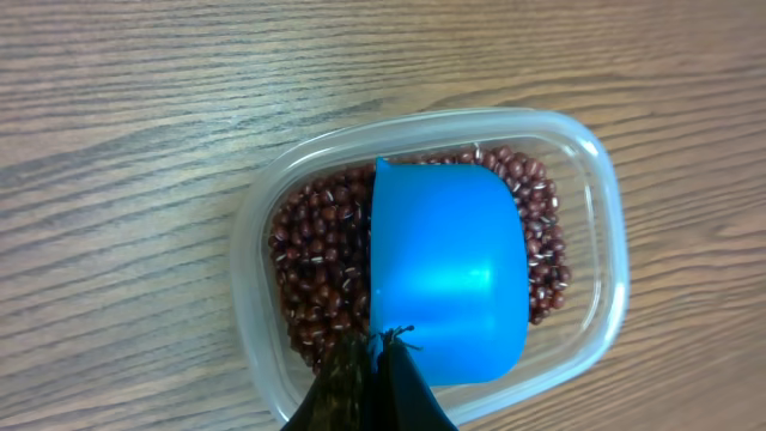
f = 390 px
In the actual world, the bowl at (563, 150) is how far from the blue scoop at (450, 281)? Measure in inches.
3.6 inches
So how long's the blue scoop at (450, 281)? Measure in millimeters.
71 millimeters
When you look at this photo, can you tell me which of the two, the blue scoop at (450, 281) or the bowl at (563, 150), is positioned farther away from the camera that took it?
the bowl
